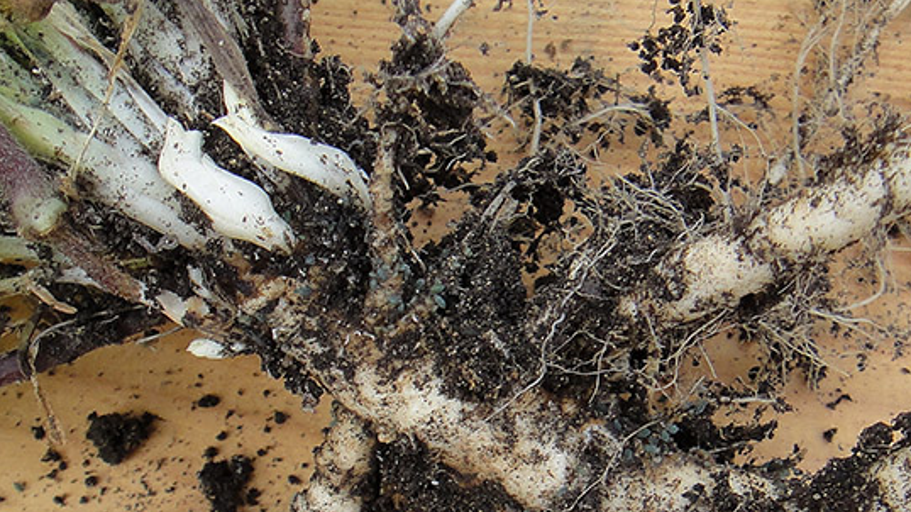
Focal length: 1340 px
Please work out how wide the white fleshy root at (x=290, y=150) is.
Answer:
6 mm
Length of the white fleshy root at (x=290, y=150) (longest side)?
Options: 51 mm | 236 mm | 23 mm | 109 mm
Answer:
23 mm
